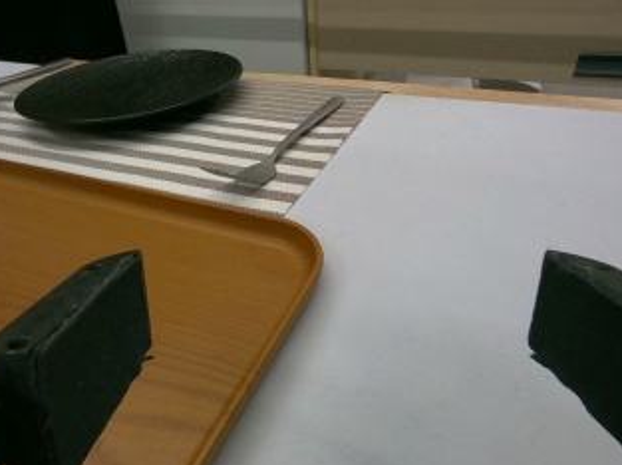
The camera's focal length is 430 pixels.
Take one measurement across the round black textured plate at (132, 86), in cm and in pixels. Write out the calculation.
Actual size ≈ 20.3 cm
Edges: (14, 106), (242, 68)
Size in the image = √((242 - 14)² + (106 - 68)²) = 231 px
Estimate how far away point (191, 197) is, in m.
0.25
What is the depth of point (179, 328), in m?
0.18
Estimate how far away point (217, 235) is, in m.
0.23
